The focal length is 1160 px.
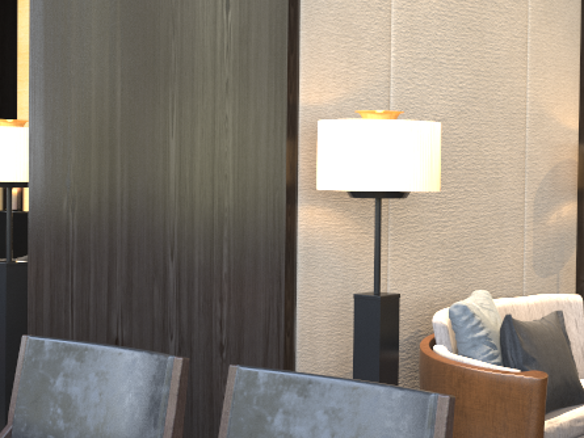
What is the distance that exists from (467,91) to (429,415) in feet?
9.23

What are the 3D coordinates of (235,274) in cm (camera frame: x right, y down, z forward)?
(-18, 18, 376)

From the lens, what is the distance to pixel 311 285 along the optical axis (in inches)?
148

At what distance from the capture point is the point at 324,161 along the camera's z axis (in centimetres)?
344

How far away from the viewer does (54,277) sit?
4.36m

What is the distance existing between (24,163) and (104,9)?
75cm

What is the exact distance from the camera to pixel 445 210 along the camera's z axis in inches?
171

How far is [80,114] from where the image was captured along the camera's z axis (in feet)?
13.9

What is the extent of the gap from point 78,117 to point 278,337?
119 centimetres

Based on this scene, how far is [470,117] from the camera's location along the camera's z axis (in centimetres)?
444

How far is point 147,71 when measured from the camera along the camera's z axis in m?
4.01

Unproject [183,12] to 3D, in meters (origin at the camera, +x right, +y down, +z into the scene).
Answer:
(-0.35, -0.68, 3.90)

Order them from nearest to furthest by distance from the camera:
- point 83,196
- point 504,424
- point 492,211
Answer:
point 504,424
point 83,196
point 492,211

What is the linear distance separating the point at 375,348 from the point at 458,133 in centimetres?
121

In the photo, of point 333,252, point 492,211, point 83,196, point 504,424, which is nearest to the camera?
point 504,424

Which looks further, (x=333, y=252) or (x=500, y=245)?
(x=500, y=245)

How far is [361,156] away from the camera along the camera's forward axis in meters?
3.35

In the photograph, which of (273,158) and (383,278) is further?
(383,278)

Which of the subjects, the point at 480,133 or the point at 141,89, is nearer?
the point at 141,89

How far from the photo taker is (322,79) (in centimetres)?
377

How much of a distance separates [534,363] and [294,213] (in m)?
0.95

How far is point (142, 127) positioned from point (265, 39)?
619 millimetres

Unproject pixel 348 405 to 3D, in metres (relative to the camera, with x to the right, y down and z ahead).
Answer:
(0.09, 0.31, 1.92)
